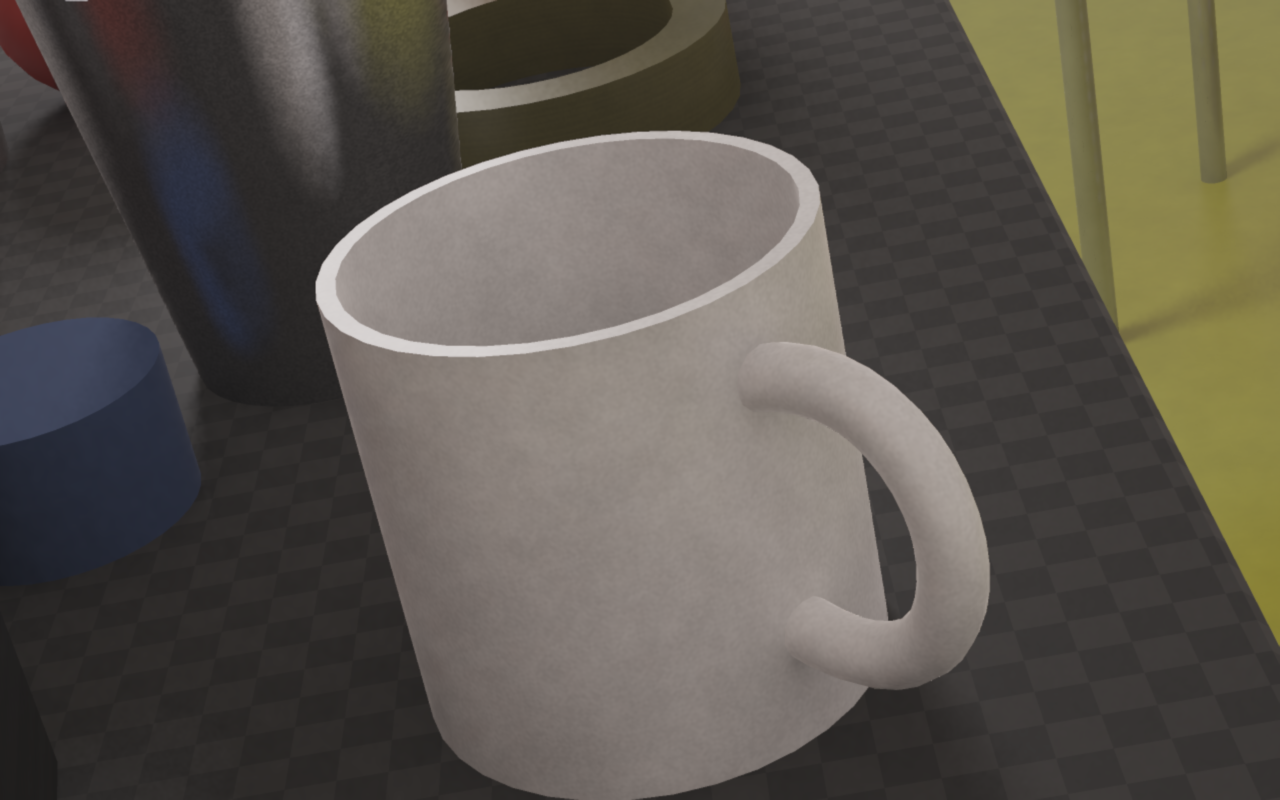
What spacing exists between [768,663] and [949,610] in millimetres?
40

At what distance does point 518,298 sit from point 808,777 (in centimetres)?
9.7

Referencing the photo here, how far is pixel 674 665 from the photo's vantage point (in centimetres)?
33.5

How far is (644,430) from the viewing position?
317 millimetres

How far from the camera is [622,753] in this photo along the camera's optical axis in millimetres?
342

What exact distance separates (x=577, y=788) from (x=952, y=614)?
71 millimetres

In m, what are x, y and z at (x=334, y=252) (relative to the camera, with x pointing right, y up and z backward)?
(-0.048, 0.023, -0.355)

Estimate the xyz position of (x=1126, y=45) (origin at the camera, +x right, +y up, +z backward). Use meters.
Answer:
(0.614, 0.447, -2.871)

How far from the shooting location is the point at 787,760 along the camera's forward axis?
348 mm

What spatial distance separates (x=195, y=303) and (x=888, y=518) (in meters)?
0.163

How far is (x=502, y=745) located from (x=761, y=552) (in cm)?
5.3

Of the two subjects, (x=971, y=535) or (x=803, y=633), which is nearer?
(x=971, y=535)

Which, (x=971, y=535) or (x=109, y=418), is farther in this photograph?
(x=109, y=418)

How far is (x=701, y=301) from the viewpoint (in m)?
0.315

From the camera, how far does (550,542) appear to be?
1.068 feet

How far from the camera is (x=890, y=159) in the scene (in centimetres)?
54.6

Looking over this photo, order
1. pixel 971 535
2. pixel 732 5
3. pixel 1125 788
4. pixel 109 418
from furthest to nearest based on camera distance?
pixel 732 5 > pixel 109 418 > pixel 1125 788 > pixel 971 535

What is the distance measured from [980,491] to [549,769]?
10.3 cm

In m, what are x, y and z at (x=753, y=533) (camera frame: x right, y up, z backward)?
(0.017, -0.019, -0.331)

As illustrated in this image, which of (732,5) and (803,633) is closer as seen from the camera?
(803,633)

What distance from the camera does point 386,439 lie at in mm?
332

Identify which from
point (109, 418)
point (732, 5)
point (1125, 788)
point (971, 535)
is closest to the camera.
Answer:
point (971, 535)

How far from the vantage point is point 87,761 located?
1.256ft
